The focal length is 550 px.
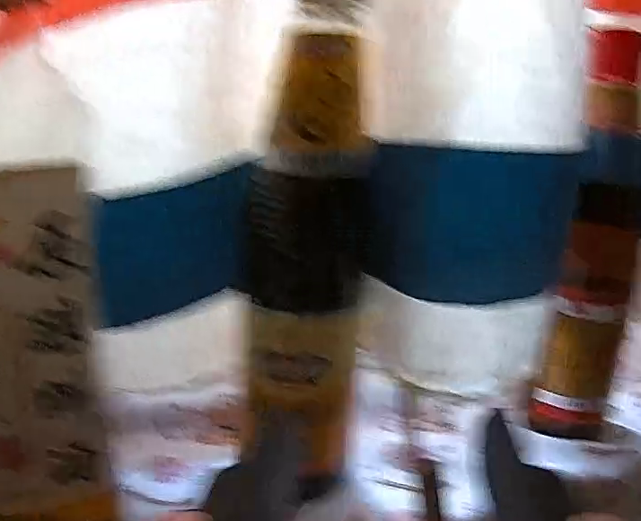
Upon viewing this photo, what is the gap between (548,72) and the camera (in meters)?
0.198

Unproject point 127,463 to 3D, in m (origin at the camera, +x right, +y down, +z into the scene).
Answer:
(-0.107, 0.108, 0.272)

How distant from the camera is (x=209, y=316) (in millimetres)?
263

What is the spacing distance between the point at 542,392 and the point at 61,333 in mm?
274

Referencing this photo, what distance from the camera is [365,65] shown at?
22.7 centimetres

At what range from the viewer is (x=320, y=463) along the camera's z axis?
0.831 feet

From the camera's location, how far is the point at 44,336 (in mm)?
186

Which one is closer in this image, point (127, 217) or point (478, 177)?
point (478, 177)

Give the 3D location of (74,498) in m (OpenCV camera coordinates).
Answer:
(-0.108, 0.099, 0.204)

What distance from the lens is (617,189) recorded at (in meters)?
0.289

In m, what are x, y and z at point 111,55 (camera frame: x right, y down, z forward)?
(-0.088, -0.085, 0.207)

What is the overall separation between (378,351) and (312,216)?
0.073m

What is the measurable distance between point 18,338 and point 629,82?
337 millimetres

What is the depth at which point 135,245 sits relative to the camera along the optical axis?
0.778 ft

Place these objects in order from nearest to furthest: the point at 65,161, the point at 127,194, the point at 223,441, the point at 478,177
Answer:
1. the point at 65,161
2. the point at 478,177
3. the point at 127,194
4. the point at 223,441

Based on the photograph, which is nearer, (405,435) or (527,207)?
(527,207)

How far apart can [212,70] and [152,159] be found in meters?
0.046

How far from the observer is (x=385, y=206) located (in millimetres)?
239

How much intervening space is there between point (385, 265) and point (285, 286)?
0.151ft

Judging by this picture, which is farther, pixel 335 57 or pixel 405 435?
pixel 405 435

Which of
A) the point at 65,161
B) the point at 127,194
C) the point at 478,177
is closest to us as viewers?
the point at 65,161

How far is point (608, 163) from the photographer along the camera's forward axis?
0.945ft

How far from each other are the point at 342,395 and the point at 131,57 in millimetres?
175
